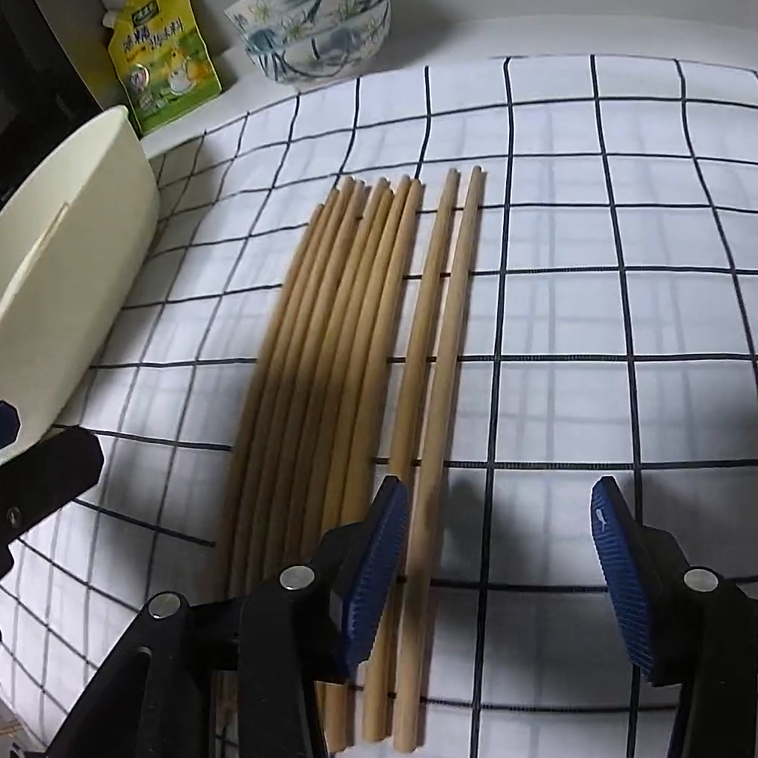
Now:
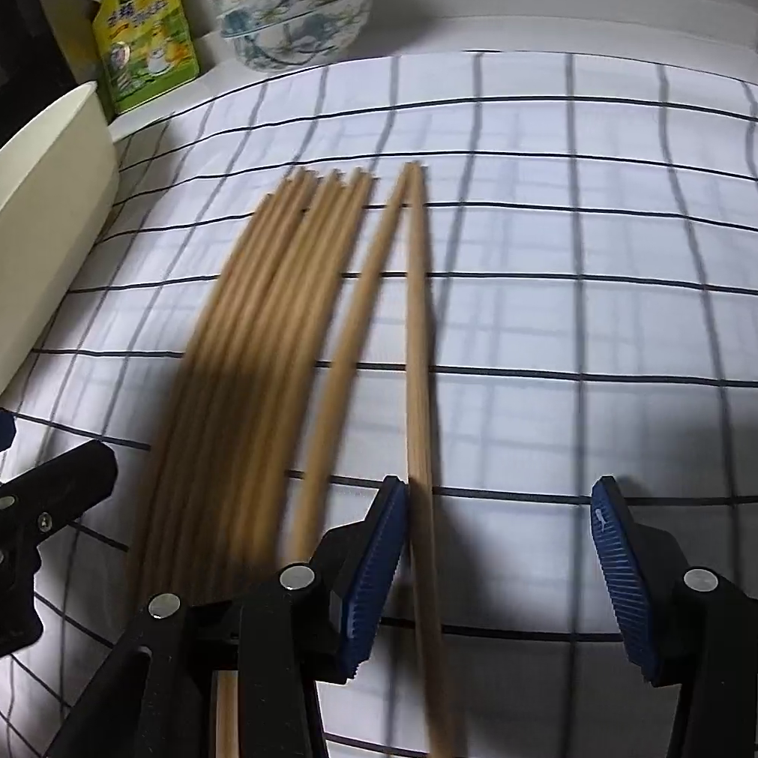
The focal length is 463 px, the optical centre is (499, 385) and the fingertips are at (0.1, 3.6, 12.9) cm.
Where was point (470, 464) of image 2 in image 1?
[538, 440]
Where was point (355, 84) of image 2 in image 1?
[390, 94]
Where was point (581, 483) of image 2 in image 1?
[636, 451]
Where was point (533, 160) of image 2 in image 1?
[568, 159]
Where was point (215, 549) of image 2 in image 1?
[305, 537]
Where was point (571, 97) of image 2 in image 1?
[597, 97]
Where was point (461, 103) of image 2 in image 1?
[494, 108]
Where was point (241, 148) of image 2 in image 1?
[283, 162]
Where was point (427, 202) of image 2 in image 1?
[478, 205]
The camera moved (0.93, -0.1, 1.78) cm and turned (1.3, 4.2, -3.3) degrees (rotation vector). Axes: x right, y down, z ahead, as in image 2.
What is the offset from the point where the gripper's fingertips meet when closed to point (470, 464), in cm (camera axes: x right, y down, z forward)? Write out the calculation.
Match in image 1: (538, 440)
Lens distortion: small
Corrected for the turn = (538, 440) rotated by (-1.3, -4.2, 3.3) degrees = (501, 452)
Disparity in x = 501 - 470 = 31 px
Pixels from centre = 501 - 499 = 2 px
Depth = (focal length × move right - pixels from centre × move ahead) / disparity = (463 × 0.93 - 2 × 1.78) / 31 = (430.59 - 3.56) / 31 = 427.03 / 31 = 13.8 cm
Right of the camera = (x - centre x) × depth / focal length = (470 - 499) × 13.8 / 463 = -0.9 cm
Down from the camera = (y - centre y) × depth / focal length = (464 - 385) × 13.8 / 463 = 2.4 cm
Offset = (right, down, depth) - fingertips = (-0.9, 2.4, 13.8) - (0.1, 3.6, 12.9) = (-1.0, -1.2, 0.9) cm
Would closing now pinch that exact spot? maybe
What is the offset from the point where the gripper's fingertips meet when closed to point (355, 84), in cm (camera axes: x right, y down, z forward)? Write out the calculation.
Match in image 1: (390, 94)
Lens distortion: too large to triangulate
Depth by eye ≈ 21.2 cm
Right of the camera ≈ -8.1 cm
Down from the camera ≈ -17.0 cm
Offset = (right, down, depth) - fingertips = (-8.1, -17.0, 21.2) - (0.1, 3.6, 12.9) = (-8.2, -20.6, 8.3) cm
Would closing now pinch that exact spot? no
